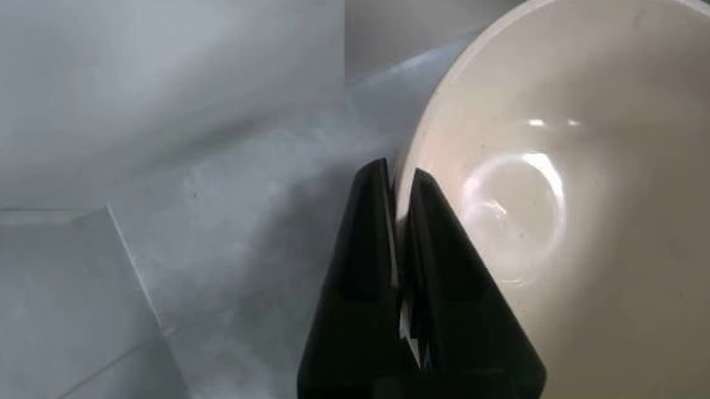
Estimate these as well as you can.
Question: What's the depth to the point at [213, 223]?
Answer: 705 mm

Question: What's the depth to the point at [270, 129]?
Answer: 603 mm

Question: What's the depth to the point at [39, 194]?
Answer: 441 mm

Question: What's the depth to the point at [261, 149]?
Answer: 710 mm

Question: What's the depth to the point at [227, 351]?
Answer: 708 mm

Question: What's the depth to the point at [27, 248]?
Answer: 498 mm

